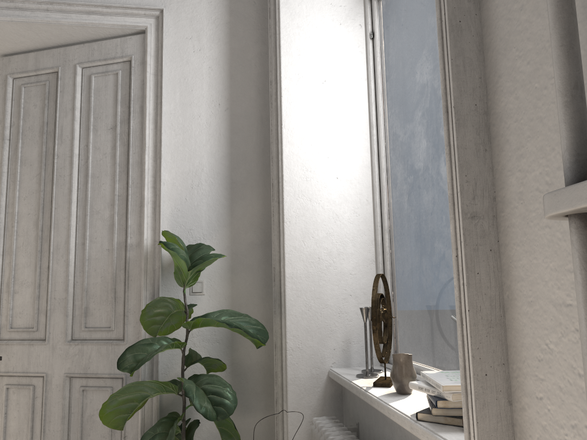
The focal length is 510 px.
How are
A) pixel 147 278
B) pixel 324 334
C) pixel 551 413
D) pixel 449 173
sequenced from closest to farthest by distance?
pixel 551 413
pixel 449 173
pixel 324 334
pixel 147 278

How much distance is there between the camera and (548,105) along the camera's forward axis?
0.51 m

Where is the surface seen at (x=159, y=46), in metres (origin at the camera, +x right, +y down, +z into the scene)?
(-0.76, -1.01, 2.88)

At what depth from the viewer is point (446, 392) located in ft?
4.22

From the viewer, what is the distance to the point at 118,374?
2667 millimetres

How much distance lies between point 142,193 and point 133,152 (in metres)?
0.25

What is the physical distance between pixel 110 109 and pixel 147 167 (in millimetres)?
453

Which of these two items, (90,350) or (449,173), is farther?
(90,350)

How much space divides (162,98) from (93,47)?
598 millimetres

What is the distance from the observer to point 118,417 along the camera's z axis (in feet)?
7.87

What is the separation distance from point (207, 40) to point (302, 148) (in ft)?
3.13

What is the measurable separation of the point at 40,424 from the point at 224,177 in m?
1.68

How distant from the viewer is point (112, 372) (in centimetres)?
268

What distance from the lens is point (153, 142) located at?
2.81 meters

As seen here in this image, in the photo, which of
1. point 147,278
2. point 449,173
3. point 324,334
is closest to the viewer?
point 449,173

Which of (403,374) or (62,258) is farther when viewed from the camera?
(62,258)

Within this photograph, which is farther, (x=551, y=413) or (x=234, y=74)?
(x=234, y=74)

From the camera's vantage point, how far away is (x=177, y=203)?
279 centimetres

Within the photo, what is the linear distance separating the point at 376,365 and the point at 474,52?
204 centimetres

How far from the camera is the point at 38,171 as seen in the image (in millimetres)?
3001

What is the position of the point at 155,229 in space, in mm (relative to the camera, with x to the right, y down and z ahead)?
(-747, 27, 2742)

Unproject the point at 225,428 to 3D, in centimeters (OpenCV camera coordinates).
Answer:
(-32, 95, 237)

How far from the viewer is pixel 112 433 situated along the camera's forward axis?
8.72 ft
